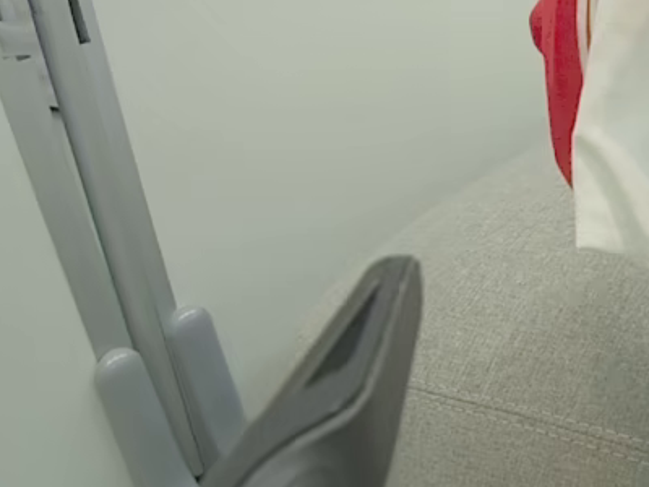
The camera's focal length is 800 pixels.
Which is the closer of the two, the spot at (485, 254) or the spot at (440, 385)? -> The spot at (440, 385)
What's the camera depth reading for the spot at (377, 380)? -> ~8.7cm
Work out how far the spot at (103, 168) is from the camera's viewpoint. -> ~67.0cm
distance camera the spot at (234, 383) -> ~78.7cm
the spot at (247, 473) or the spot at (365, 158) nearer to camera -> The spot at (247, 473)
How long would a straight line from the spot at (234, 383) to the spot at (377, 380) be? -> ~71.4cm
